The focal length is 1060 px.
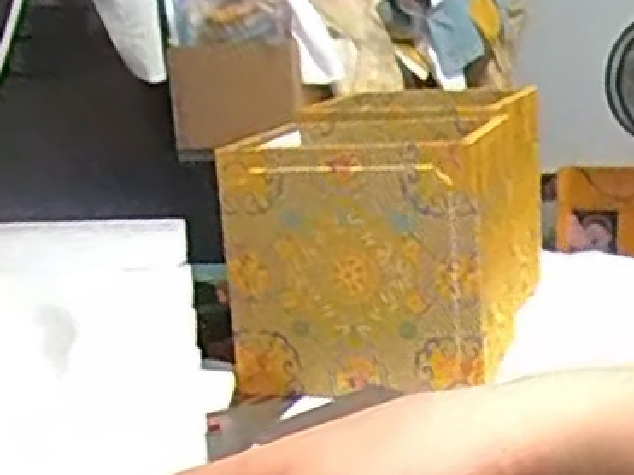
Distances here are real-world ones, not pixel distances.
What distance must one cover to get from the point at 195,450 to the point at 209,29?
93.8 cm

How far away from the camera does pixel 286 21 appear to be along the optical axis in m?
1.491

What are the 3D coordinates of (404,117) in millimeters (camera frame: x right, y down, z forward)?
(68, -95, 826)

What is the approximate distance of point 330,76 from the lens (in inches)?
61.32

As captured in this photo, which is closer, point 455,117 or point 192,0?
point 455,117

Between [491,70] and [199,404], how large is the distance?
1.327 m

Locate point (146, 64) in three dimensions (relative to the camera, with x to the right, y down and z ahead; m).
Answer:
(-0.219, -0.223, 1.374)

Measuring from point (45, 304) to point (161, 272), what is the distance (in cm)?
7.0

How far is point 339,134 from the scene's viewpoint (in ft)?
2.821

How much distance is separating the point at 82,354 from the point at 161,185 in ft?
3.027

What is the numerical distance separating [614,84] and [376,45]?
109.0 centimetres

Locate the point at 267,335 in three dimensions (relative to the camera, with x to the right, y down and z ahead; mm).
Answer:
(-35, 70, 760)

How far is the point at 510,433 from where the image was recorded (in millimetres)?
265

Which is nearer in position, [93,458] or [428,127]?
[93,458]

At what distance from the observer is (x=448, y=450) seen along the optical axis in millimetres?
256

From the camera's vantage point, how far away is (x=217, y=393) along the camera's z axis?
75.5cm

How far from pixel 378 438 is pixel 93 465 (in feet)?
1.471

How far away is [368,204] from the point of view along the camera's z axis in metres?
0.710

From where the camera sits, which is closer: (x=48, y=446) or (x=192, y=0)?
(x=48, y=446)

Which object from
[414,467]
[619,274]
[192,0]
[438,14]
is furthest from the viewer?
[438,14]

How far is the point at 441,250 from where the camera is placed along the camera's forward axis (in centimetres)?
70.3

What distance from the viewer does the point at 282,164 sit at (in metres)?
0.729

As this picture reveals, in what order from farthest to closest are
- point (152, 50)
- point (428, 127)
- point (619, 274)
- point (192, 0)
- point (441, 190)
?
point (192, 0) > point (152, 50) > point (619, 274) > point (428, 127) > point (441, 190)
